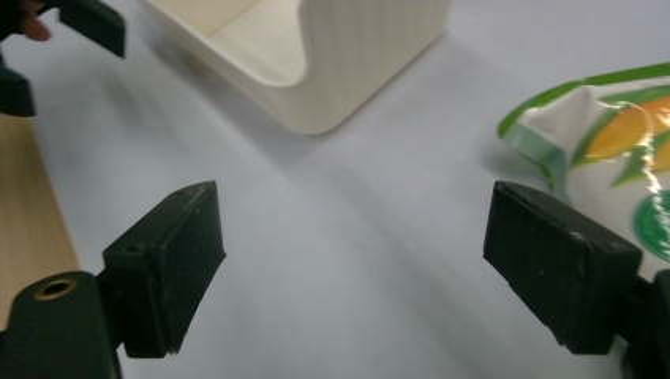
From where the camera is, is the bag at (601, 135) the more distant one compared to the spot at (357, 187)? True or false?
False.

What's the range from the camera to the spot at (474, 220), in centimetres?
About 15.7 centimetres from the camera.

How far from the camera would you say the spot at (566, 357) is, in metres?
Estimated at 0.123 metres.

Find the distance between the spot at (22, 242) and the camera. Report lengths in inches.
The depth is 8.6 inches.

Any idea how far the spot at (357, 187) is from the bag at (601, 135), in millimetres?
My estimate is 106 millimetres.

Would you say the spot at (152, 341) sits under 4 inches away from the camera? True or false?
True.

